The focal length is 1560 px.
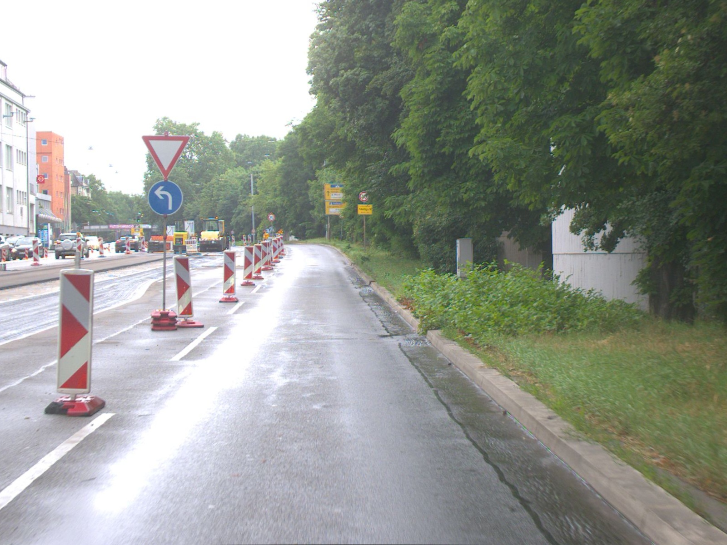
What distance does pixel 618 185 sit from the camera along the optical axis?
26.2 metres

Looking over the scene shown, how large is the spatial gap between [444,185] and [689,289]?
16234mm

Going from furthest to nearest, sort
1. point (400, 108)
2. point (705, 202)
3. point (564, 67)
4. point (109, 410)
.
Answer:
point (400, 108), point (564, 67), point (705, 202), point (109, 410)

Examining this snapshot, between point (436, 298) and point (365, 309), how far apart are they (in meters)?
2.57

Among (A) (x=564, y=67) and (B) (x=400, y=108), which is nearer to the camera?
(A) (x=564, y=67)

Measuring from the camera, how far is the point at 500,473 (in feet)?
34.1

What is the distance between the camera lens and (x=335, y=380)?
16918 millimetres

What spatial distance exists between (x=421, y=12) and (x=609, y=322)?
2100 centimetres

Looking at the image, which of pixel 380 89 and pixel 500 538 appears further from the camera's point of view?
pixel 380 89

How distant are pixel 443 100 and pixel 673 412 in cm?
2936

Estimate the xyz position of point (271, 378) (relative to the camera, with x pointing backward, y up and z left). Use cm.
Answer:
(-1704, -115, 100)

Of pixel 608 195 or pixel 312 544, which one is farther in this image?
pixel 608 195

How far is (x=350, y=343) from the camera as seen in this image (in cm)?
2280

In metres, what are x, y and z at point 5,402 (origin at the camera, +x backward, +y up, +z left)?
(-14.39, -1.20, 3.32)

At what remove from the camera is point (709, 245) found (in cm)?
2106

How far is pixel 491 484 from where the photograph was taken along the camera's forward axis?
9879 millimetres

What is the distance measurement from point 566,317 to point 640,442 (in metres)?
10.7

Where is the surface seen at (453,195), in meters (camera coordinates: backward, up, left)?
(-42.41, 2.08, -2.45)

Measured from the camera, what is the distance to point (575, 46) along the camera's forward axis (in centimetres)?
2403

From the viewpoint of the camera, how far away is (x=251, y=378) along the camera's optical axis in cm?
1700

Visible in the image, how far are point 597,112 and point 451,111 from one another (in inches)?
639

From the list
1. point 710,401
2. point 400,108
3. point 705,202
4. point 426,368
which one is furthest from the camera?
point 400,108

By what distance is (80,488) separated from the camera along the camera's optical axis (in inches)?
373
